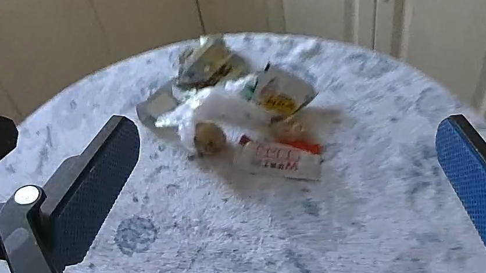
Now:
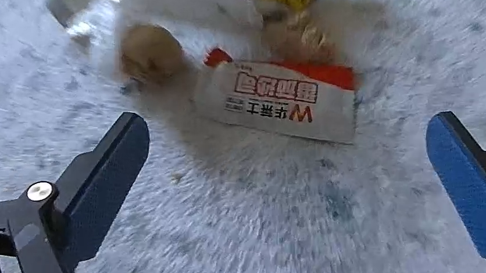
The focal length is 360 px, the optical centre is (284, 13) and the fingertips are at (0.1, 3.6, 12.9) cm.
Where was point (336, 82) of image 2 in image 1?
[310, 150]
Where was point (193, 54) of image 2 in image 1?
[231, 139]
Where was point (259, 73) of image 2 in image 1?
[268, 147]
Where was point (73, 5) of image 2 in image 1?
[151, 109]
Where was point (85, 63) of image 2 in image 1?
[161, 143]
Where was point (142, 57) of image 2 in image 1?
[205, 139]
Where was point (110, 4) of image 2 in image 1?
[189, 110]
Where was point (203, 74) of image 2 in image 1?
[238, 149]
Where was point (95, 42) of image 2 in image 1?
[180, 130]
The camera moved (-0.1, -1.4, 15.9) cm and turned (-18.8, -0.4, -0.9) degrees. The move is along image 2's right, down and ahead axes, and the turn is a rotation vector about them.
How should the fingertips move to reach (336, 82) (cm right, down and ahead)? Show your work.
In image 1: (310, 150)
Lens distortion: too large to triangulate
Depth by eye ≈ 16.9 cm
Right of the camera = (x − centre x) × depth / focal length = (336 − 284) × 16.9 / 360 = 2.4 cm
Down from the camera = (y − centre y) × depth / focal length = (82 − 13) × 16.9 / 360 = 3.2 cm
From the fingertips = (right, down, depth) − fingertips = (2.4, 3.2, 16.9) − (0.1, 3.6, 12.9) = (2.3, -0.4, 4.0) cm
Between the fingers? no
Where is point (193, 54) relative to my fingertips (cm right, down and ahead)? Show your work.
In image 1: (231, 139)
Lens distortion: too large to triangulate
Depth by eye ≈ 18.9 cm
Right of the camera = (x − centre x) × depth / focal length = (193 − 284) × 18.9 / 360 = -4.8 cm
Down from the camera = (y − centre y) × depth / focal length = (54 − 13) × 18.9 / 360 = 2.2 cm
From the fingertips = (right, down, depth) − fingertips = (-4.8, 2.2, 18.9) − (0.1, 3.6, 12.9) = (-4.9, -1.4, 6.0) cm
Between the fingers? no
